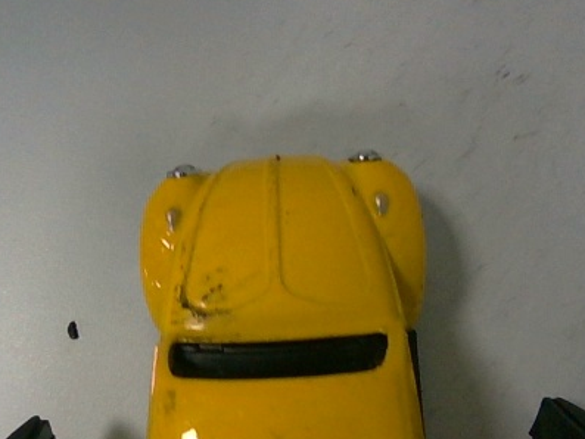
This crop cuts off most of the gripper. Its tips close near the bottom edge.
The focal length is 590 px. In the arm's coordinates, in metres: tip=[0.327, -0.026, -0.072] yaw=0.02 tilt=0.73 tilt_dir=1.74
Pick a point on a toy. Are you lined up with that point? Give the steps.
Toy: pixel (282, 402)
Where the gripper would land, going straight down: (269, 422)
Offset right in the picture ≈ 0.002 m
Offset up in the picture ≈ 0.003 m
Picture right, in the arm's axes = (cos(yaw), sin(yaw)) = (cos(0.02), sin(0.02)) = (1.000, 0.020)
Picture up, in the arm's axes = (-sin(yaw), cos(yaw)) = (-0.020, 1.000)
Move = offset right × picture right + offset up × picture up = 0.002 × (1.000, 0.020) + 0.003 × (-0.020, 1.000) = (0.002, 0.003) m
Goal = tip + move = (0.327, -0.026) + (0.002, 0.003) = (0.329, -0.023) m
Length of the move = √(0.002² + 0.003²) = 0.004 m
Lined up (within 0.02 m)? 0.004 < 0.02, so yes
